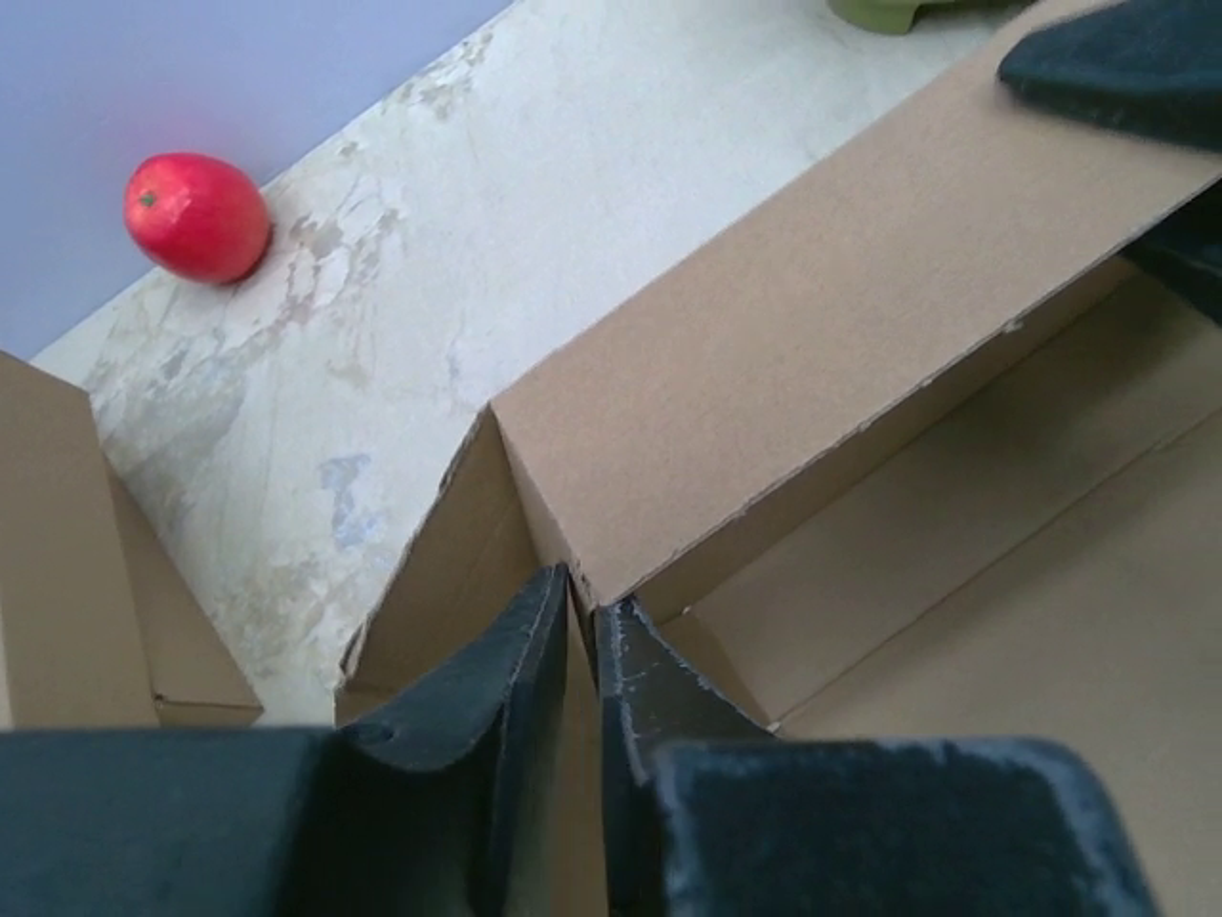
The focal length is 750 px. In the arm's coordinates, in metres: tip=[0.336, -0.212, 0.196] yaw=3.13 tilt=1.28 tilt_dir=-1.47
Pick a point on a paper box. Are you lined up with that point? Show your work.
Paper box: at (888, 543)
Spot straight below the gripper: (582, 587)
Error right in the picture ≈ 0.065 m
Error up in the picture ≈ 0.058 m
Picture right, in the arm's axes = (cos(yaw), sin(yaw)) = (cos(3.13), sin(3.13)) = (-1.000, 0.012)
Picture up, in the arm's axes = (-sin(yaw), cos(yaw)) = (-0.012, -1.000)
Move = error right × picture right + error up × picture up = 0.065 × (-1.000, 0.012) + 0.058 × (-0.012, -1.000) = (-0.066, -0.057) m
New position = tip + move = (0.336, -0.212) + (-0.066, -0.057) = (0.270, -0.269) m
Length of the move = √((-0.066)² + (-0.057)²) = 0.087 m
Lined up (within 0.02 m)? 0.087 ≥ 0.02, so no
